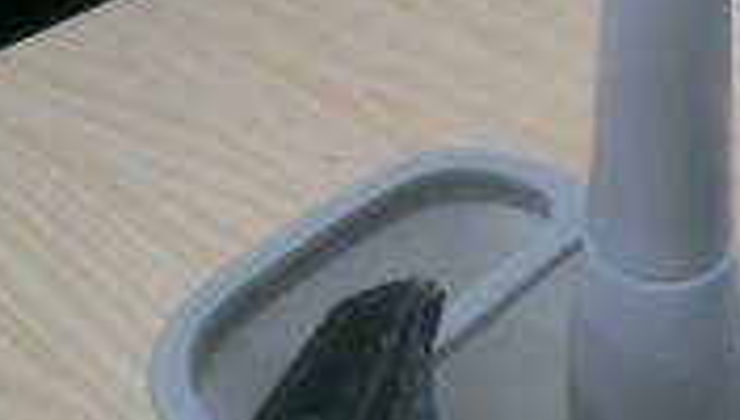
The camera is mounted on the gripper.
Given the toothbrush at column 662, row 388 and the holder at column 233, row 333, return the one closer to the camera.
the toothbrush

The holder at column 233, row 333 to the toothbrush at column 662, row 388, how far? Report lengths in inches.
about 3.1 inches

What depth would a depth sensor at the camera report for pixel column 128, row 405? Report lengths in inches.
about 11.5 inches

